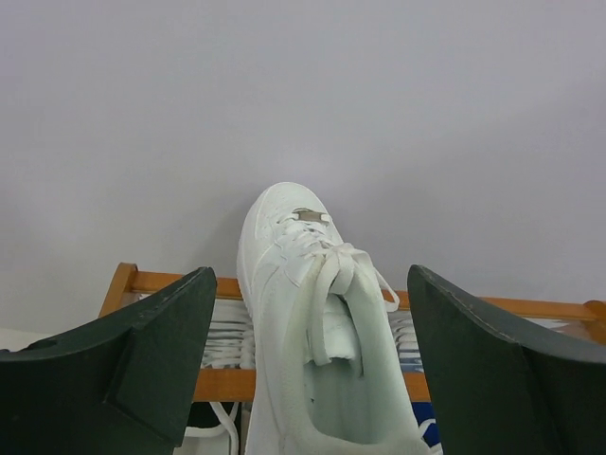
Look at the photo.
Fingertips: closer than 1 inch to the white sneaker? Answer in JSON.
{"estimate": false}
